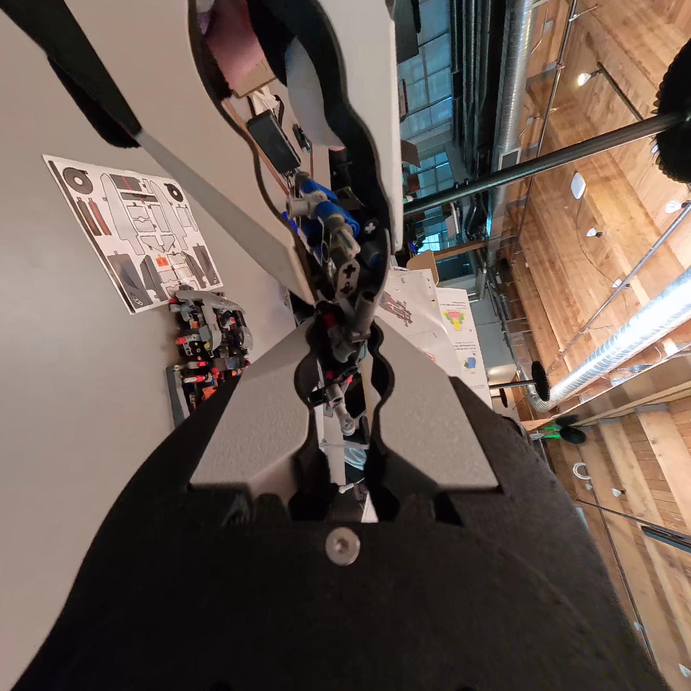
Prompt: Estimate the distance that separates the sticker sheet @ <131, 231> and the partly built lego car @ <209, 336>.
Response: roughly 0.140 metres

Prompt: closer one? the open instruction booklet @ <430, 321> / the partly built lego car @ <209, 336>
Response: I'd say the partly built lego car.

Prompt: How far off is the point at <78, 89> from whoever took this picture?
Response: It's roughly 0.077 metres from the lens.

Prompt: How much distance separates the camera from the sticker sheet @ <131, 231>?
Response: Around 0.319 metres.

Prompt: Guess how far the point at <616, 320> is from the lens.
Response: 3.925 metres, roughly.

